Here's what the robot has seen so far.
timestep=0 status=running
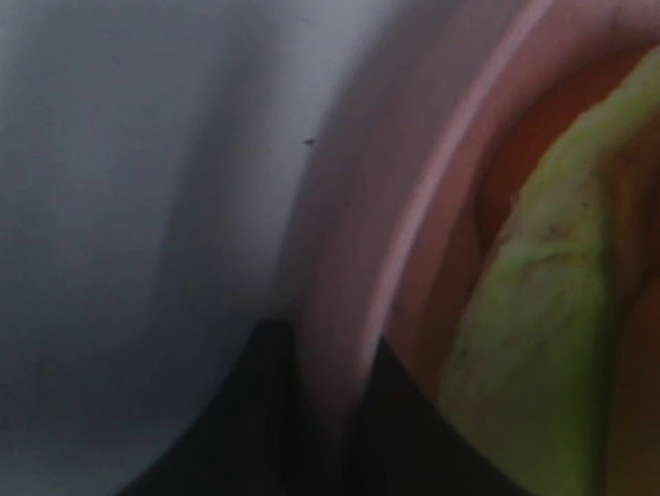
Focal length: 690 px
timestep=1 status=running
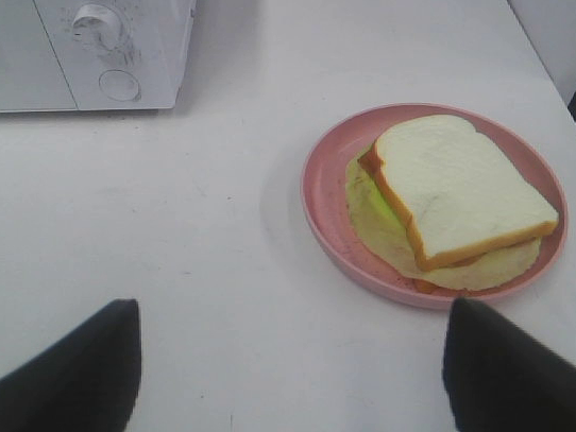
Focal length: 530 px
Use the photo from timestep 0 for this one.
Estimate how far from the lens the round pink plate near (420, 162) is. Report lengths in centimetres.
8.7
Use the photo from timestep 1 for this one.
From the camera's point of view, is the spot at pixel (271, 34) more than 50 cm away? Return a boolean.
true
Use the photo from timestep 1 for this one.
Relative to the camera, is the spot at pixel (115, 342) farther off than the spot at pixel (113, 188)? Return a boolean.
false
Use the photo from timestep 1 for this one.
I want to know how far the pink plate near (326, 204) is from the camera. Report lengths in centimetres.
44.9
